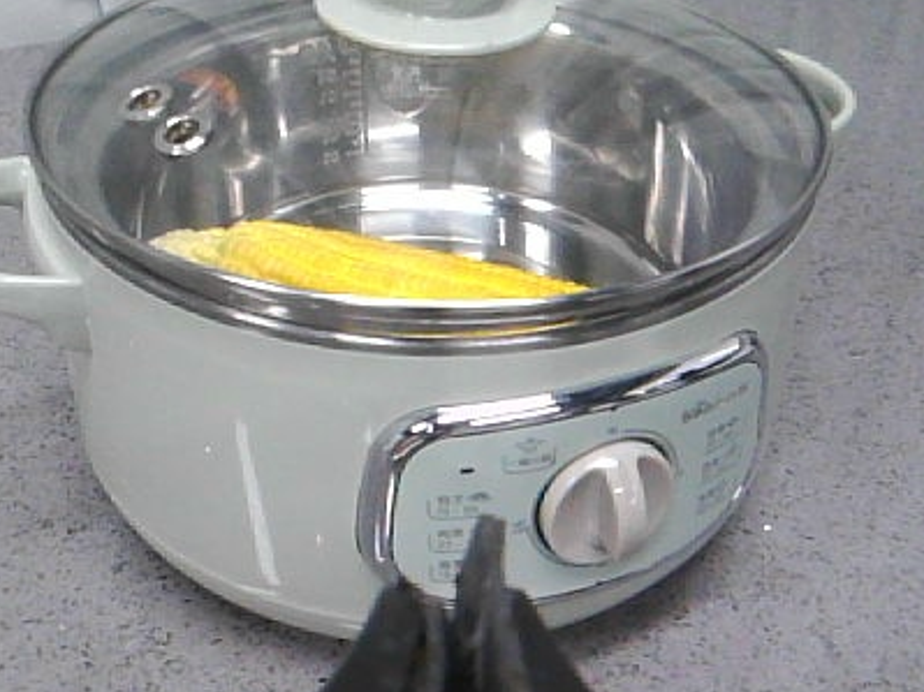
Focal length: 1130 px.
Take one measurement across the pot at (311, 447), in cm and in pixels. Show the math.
Real span ≈ 23.8 cm
Edge pixels: (35, 87), (758, 449)
Span in pixels = √((758 - 35)² + (449 - 87)²) = 809 px
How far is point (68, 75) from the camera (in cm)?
35.0
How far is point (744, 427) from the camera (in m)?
0.323
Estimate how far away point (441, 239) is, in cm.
44.6
